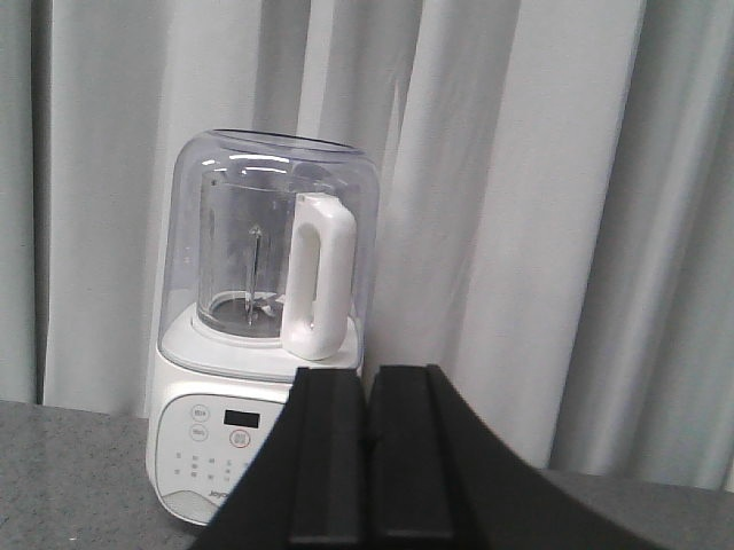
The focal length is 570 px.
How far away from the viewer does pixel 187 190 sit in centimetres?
53.2

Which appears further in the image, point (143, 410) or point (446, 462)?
point (143, 410)

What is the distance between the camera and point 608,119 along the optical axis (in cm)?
61.9

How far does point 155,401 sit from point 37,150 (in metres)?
0.343

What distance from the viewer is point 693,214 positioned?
660 millimetres

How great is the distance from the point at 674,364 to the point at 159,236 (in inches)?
25.51

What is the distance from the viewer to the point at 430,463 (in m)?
0.084

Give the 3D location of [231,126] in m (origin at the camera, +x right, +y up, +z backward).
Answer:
(-0.148, 0.140, -0.615)

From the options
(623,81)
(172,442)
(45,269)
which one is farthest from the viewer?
(45,269)

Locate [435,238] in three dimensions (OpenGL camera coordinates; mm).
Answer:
(76, 21, -660)

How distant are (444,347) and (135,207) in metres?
0.399

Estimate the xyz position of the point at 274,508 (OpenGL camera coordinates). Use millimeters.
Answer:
(-12, -32, -72)

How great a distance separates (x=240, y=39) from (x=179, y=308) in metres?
0.285

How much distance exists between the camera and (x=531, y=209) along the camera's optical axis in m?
0.656

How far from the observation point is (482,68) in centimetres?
63.0

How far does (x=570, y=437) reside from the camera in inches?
28.40

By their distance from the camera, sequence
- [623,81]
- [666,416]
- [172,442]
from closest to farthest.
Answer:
[172,442] < [623,81] < [666,416]

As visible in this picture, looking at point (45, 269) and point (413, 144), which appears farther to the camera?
point (45, 269)

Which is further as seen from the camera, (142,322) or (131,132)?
(142,322)

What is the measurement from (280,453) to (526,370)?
0.645 meters

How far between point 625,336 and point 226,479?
476 mm

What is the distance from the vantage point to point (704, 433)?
722 mm

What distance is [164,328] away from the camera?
560mm
